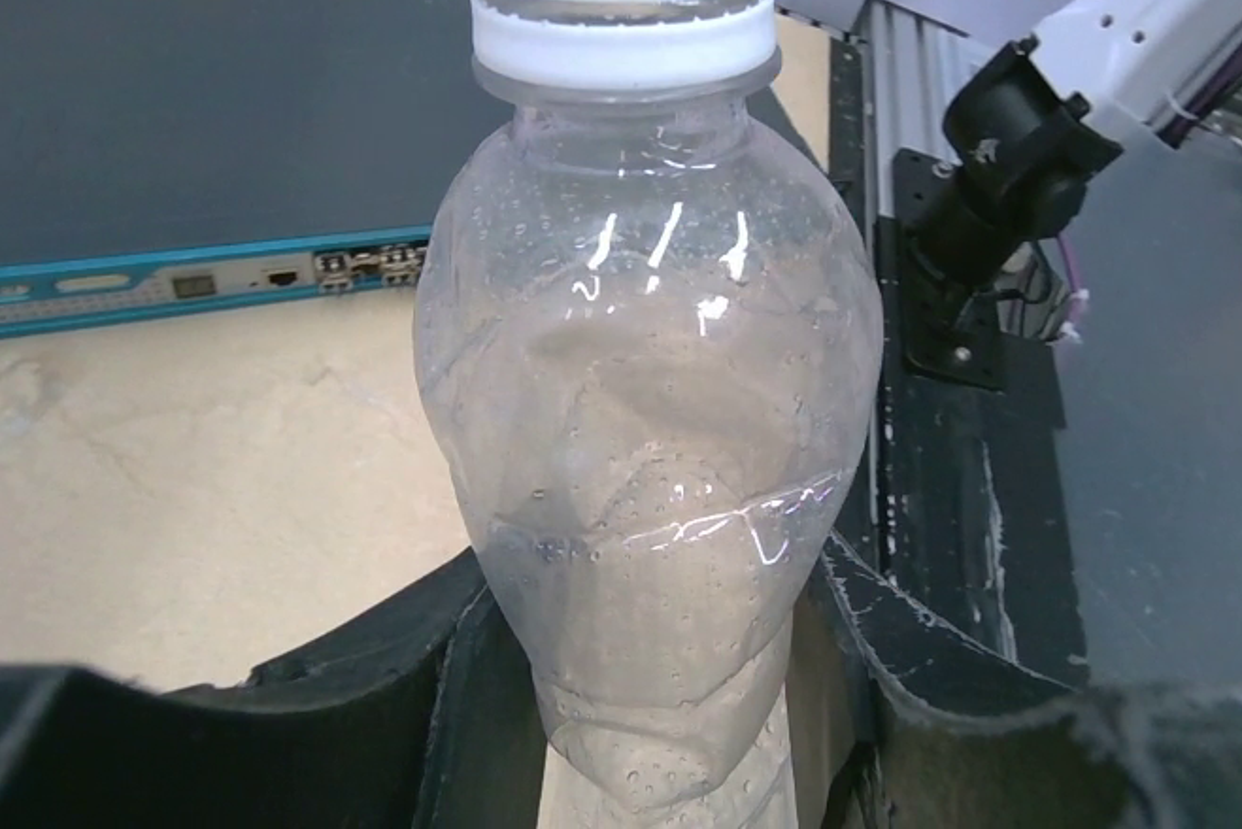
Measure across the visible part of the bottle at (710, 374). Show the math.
Real span ~ 5.3 cm
Opposite edges: (418, 374), (876, 374)
Span in pixels = 876 - 418 = 458 px
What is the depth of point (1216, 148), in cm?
77.2
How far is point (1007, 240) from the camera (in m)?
0.494
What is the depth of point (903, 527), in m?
0.435
